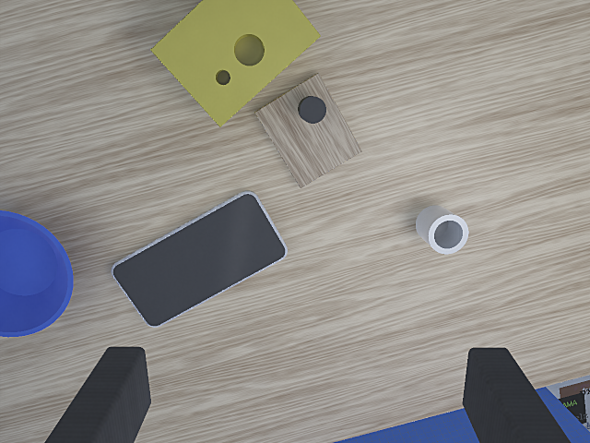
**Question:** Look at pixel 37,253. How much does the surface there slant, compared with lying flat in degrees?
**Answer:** 0

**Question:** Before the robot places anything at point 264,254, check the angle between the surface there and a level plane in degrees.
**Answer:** 0

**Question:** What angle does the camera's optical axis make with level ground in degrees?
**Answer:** 74

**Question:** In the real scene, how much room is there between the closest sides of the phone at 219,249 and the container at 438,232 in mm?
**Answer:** 120

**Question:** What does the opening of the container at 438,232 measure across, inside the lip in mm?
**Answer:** 25

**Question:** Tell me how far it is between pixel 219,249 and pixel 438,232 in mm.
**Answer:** 200

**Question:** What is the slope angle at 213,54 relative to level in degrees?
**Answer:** 0

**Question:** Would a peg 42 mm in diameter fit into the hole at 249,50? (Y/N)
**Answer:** N

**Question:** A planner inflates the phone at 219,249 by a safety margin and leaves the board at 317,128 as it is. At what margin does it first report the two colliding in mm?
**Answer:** 36

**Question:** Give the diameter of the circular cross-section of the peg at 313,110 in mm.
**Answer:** 21

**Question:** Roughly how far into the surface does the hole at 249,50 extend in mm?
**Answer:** 19

